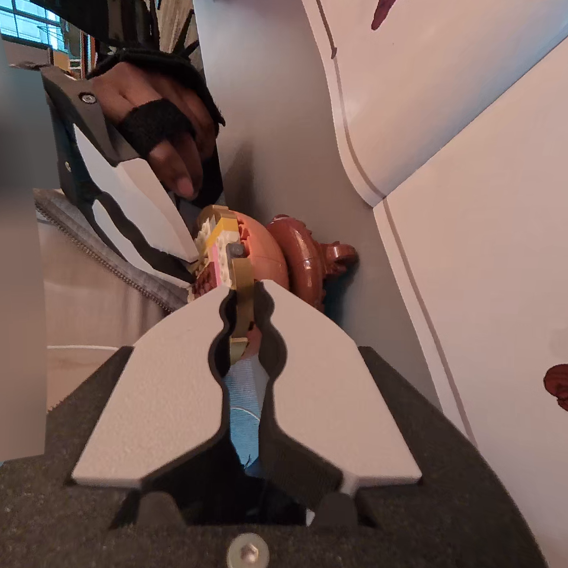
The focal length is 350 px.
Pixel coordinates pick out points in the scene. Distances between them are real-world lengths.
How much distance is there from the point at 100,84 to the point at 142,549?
0.227 m

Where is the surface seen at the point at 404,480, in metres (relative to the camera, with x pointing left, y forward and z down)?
(-0.021, 0.063, 0.036)

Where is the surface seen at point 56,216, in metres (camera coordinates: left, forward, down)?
(0.178, 0.259, -0.051)

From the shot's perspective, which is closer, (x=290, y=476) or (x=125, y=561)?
(x=125, y=561)

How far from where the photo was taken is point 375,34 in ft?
0.545

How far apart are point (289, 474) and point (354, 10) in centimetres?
20.5

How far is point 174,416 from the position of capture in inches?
2.76

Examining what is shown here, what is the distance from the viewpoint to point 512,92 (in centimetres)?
12.1

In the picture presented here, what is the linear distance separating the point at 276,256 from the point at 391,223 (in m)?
0.051

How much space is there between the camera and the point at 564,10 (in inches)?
4.32

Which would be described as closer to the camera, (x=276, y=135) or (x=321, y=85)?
(x=321, y=85)

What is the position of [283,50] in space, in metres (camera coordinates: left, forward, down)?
(0.003, 0.240, -0.148)

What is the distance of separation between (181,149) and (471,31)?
0.139m

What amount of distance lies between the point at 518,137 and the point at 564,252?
3.8 cm

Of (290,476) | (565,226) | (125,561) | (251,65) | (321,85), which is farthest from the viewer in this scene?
(251,65)

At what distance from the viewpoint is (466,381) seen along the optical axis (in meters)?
0.127

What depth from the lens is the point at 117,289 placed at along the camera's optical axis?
26.9 cm

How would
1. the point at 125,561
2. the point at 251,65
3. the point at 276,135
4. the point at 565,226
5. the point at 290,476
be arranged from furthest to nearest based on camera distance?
the point at 251,65
the point at 276,135
the point at 565,226
the point at 290,476
the point at 125,561

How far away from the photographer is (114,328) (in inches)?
10.18

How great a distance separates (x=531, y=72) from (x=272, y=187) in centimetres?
15.5

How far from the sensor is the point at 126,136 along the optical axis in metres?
0.183

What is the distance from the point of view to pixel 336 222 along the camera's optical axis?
19.0 cm

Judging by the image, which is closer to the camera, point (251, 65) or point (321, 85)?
point (321, 85)
